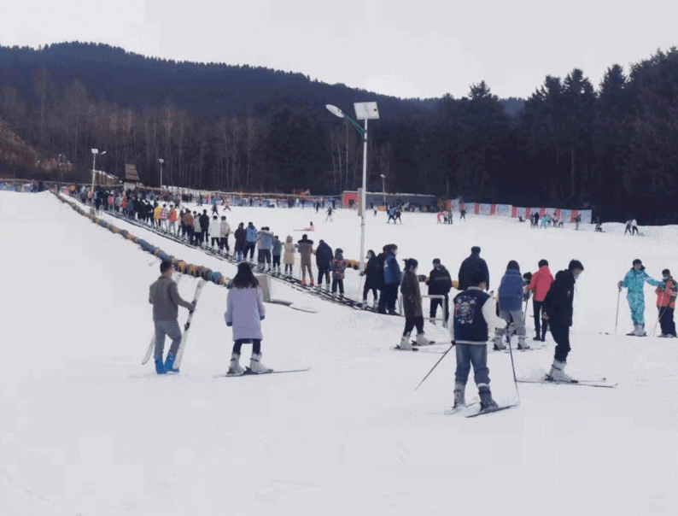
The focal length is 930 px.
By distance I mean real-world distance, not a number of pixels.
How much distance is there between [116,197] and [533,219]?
28827 millimetres

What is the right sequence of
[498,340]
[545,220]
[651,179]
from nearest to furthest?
1. [498,340]
2. [545,220]
3. [651,179]

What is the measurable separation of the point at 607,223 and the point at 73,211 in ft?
118

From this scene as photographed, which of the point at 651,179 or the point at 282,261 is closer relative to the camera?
the point at 282,261

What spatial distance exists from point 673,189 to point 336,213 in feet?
89.4

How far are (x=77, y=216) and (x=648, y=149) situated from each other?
44.6 m

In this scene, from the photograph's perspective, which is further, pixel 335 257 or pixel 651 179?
pixel 651 179

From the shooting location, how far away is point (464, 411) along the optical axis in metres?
8.90

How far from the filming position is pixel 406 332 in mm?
14125

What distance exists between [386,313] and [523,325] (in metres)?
4.81

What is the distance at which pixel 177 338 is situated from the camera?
443 inches

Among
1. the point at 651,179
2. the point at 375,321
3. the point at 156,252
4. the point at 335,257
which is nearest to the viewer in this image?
the point at 375,321

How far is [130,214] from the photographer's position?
51781 millimetres

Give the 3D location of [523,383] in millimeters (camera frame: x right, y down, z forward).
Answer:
(2189, 1482, 11000)

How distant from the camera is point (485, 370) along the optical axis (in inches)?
346

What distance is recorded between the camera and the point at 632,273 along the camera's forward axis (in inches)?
717

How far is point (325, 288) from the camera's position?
961 inches

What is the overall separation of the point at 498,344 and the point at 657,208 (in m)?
60.0

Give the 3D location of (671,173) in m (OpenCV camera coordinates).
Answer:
(25.09, -6.34, 70.06)

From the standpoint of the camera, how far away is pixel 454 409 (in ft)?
29.4

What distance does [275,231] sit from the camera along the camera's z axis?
54000mm

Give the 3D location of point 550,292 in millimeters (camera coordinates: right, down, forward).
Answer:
(2457, 402, 10797)
